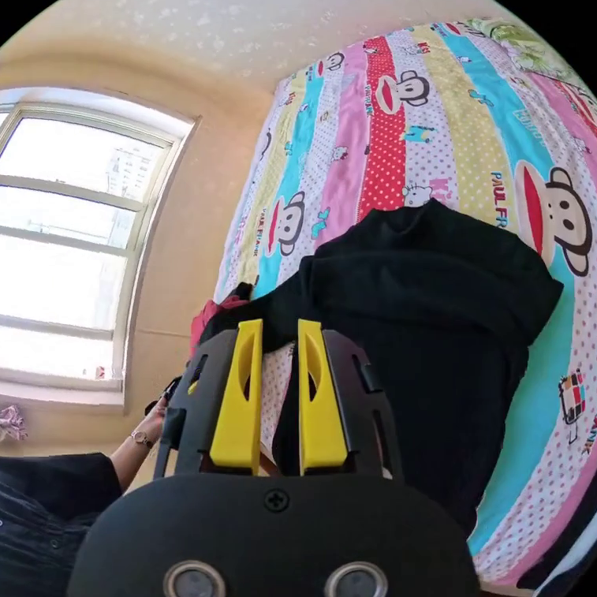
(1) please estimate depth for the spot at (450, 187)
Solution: 33.4 centimetres
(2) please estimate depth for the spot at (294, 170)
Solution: 67.1 centimetres
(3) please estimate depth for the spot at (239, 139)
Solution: 124.1 centimetres
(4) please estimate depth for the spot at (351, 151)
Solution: 52.0 centimetres
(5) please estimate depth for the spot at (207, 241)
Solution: 121.5 centimetres
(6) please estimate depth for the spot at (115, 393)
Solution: 93.6 centimetres
